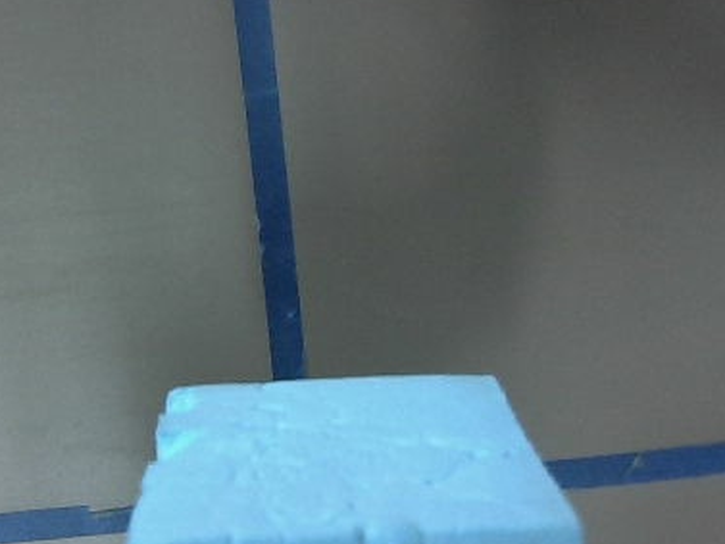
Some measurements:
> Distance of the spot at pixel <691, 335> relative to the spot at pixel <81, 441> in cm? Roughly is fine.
18
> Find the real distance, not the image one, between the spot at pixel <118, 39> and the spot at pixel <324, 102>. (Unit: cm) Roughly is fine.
6
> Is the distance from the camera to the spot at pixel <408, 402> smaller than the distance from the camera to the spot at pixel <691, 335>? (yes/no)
Yes
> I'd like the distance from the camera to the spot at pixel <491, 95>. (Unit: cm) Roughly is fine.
25
